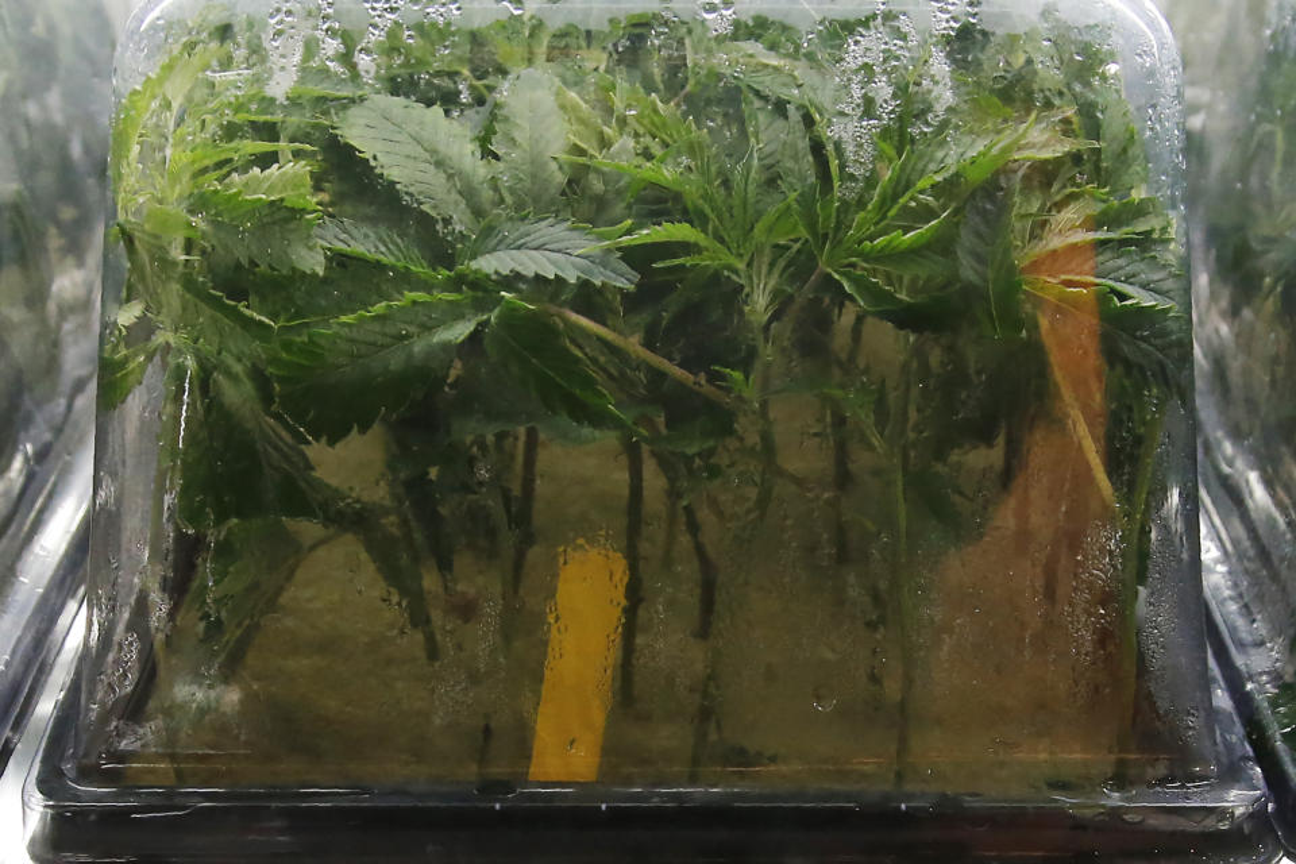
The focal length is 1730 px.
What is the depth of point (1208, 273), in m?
0.553
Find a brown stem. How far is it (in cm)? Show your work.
Pixel: (632, 562)
Edge pixels: (627, 702), (635, 440)
Apparent size = √((635 - 627)² + (702 - 440)²) = 262 px
True size ≈ 6.4 cm
Distance = focal length · true size / apparent size = 1730 · 6.4 / 262 = 42.3 cm
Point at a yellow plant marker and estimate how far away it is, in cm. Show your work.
Pixel: (581, 664)
Edge pixels: (562, 780), (597, 548)
Apparent size = √((597 - 562)² + (780 - 548)²) = 235 px
True size ≈ 5.7 cm
Distance = focal length · true size / apparent size = 1730 · 5.7 / 235 = 42.0 cm
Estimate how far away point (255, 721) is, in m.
0.427
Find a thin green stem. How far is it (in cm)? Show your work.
Pixel: (1133, 569)
Edge pixels: (1122, 752), (1160, 404)
Apparent size = √((1160 - 1122)² + (752 - 404)²) = 350 px
True size ≈ 8.7 cm
Distance = focal length · true size / apparent size = 1730 · 8.7 / 350 = 43.0 cm
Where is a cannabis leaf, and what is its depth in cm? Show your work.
Pixel: (371, 361)
Edge pixels: (280, 404), (493, 301)
Apparent size = √((493 - 280)² + (404 - 301)²) = 237 px
True size ≈ 5.2 cm
Distance = focal length · true size / apparent size = 1730 · 5.2 / 237 = 38.0 cm
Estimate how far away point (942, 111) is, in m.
0.427
